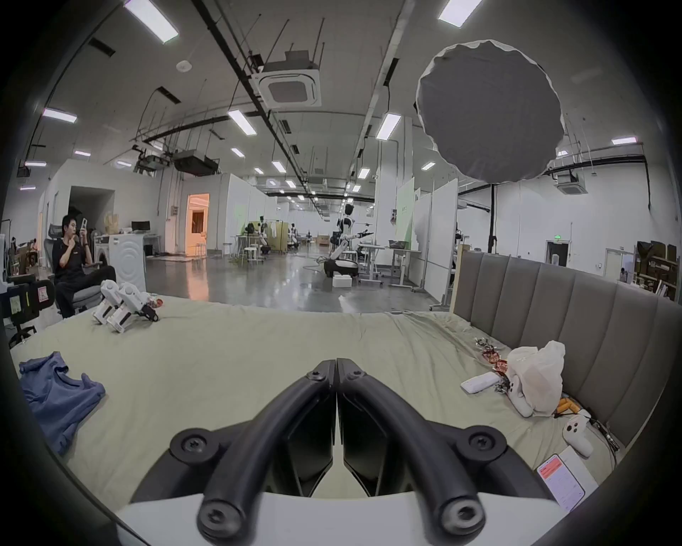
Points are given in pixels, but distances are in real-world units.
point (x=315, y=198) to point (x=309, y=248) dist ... 186 cm
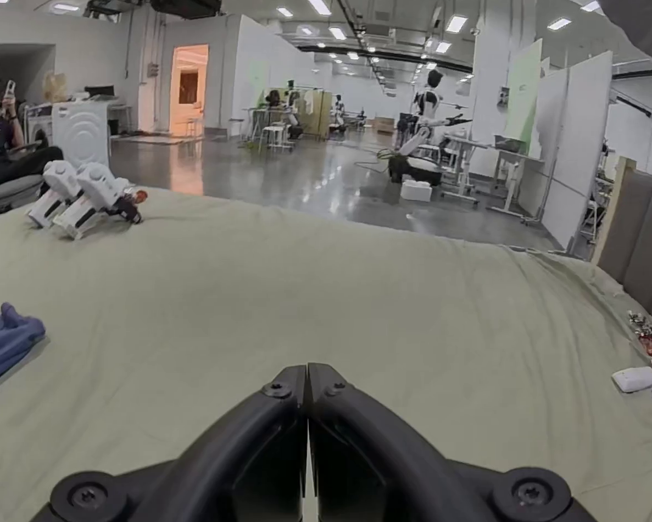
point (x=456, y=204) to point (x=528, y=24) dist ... 411 cm
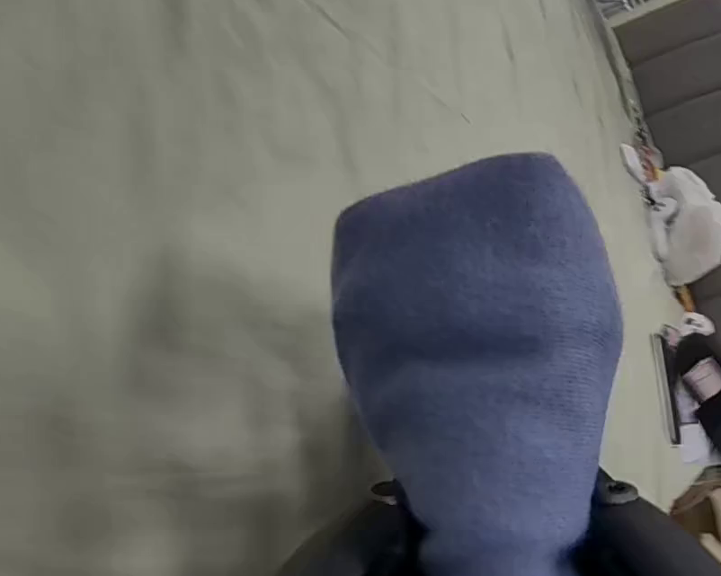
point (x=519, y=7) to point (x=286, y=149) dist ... 50 cm
